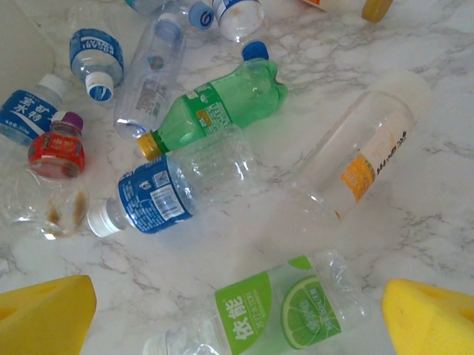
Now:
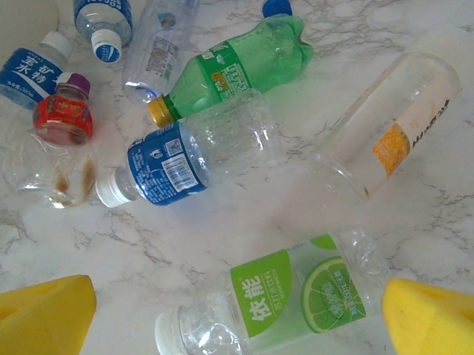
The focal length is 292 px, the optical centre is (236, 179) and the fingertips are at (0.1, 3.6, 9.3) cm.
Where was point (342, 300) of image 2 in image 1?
[318, 316]
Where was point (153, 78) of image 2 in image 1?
[143, 115]
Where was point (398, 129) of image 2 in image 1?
[362, 158]
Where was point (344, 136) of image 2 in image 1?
[315, 165]
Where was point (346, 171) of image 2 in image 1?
[318, 197]
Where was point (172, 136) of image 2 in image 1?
[160, 168]
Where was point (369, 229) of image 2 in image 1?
[341, 250]
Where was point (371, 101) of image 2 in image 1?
[339, 133]
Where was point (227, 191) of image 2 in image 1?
[211, 218]
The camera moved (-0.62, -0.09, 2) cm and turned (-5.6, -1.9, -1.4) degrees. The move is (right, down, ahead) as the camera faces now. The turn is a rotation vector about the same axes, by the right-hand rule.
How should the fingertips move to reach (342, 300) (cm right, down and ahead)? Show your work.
Match in image 1: (318, 316)
Lens distortion: small
Corrected for the turn = (318, 316) rotated by (5.6, 1.9, 1.4) degrees = (322, 286)
Parallax in x = 322 - 342 = -20 px
Pixels from centre = 322 - 236 = 86 px
Depth = (focal length * move right - pixels from centre * move ahead) / parallax = (292 * (-0.62) - 86 * 2) / (-20) = (-181.04 - 172) / (-20) = -353.04 / (-20) = 17.7 cm
Right of the camera = (x - centre x) * depth / focal length = (342 - 236) * 17.7 / 292 = 6.4 cm
Down from the camera = (y - centre y) * depth / focal length = (300 - 179) * 17.7 / 292 = 7.3 cm
From the fingertips = (right, down, depth) - fingertips = (6.4, 7.3, 17.7) - (0.1, 3.6, 9.3) = (6.3, 3.7, 8.4) cm
Between the fingers? no
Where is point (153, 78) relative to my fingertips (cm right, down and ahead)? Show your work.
Match in image 1: (143, 115)
Lens distortion: small
Corrected for the turn = (143, 115) rotated by (5.6, 1.9, 1.4) degrees = (153, 83)
Parallax in y = 83 - 78 = 5 px, too small to triangulate
Depth ≈ 28.1 cm
Right of the camera ≈ -8.0 cm
Down from the camera ≈ -9.9 cm
From the fingertips = (right, down, depth) - fingertips = (-8.0, -9.9, 28.1) - (0.1, 3.6, 9.3) = (-8.1, -13.5, 18.8) cm
Between the fingers? no
